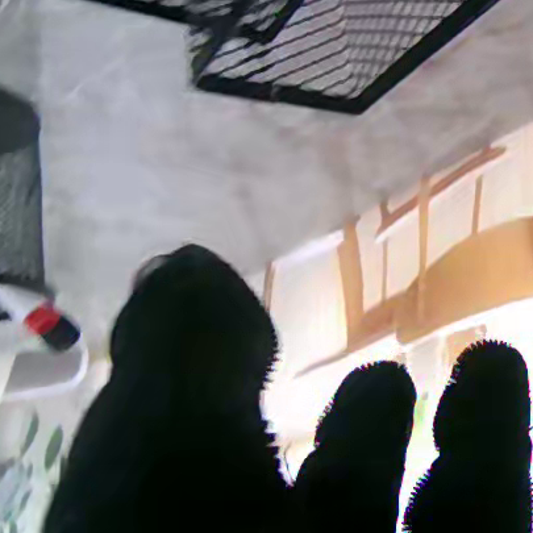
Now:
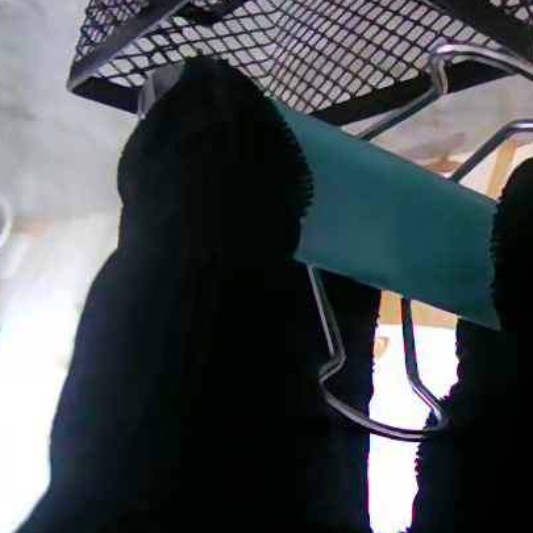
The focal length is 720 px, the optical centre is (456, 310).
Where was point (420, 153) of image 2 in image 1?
[462, 149]
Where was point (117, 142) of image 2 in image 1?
[178, 229]
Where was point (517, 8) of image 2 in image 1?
out of view
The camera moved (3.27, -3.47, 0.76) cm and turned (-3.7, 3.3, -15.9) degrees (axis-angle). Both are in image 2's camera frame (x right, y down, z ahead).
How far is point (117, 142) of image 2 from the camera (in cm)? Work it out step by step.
Match in image 1: (178, 229)
Lens distortion: small
Corrected for the turn = (178, 229) rotated by (3.7, -3.3, 15.9) degrees = (167, 98)
Parallax in x = 167 - 117 = 50 px
Pixels from centre = 167 - 456 = -289 px
Depth = (focal length × move right - pixels from centre × move ahead) / parallax = (720 × 3.27 - (-289) × 0.76) / 50 = (2354.4 - (-219.64)) / 50 = 2574.04 / 50 = 51.5 cm
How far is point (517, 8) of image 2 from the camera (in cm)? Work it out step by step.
Match in image 1: out of view, so can't triangulate
Depth by eye ≈ 12.9 cm
